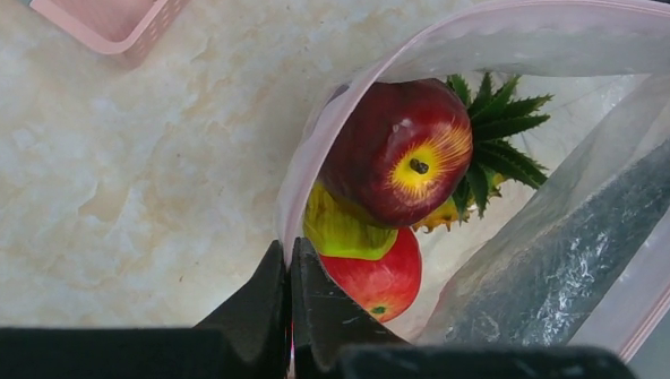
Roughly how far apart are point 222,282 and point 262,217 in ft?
0.204

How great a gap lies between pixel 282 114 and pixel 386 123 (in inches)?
8.99

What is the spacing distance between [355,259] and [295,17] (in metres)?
0.252

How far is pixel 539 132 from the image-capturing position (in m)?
0.483

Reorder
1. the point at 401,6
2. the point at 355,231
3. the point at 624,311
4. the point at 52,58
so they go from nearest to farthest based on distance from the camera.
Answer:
the point at 624,311, the point at 355,231, the point at 52,58, the point at 401,6

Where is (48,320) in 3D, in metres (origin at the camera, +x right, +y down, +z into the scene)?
(-0.222, 0.102, 0.358)

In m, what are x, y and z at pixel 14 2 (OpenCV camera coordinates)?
(-0.252, -0.147, 0.359)

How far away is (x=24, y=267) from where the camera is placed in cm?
35.5

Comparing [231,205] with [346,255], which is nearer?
[346,255]

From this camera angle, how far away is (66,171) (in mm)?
366

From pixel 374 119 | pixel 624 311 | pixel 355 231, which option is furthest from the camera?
pixel 355 231

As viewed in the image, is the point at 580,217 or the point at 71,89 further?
the point at 71,89

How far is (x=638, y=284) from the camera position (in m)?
0.168

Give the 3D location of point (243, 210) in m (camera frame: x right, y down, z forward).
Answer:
(-0.077, 0.018, 0.403)

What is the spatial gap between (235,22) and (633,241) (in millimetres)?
338

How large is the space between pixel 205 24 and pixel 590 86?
37.3 centimetres

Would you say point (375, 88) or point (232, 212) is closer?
point (375, 88)

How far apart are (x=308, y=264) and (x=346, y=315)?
32mm

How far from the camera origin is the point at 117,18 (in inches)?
14.98

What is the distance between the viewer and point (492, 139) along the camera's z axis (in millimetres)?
268

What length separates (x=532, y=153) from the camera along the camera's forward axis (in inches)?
18.90

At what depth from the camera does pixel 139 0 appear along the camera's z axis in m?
0.386

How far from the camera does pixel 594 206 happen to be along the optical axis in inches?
7.24
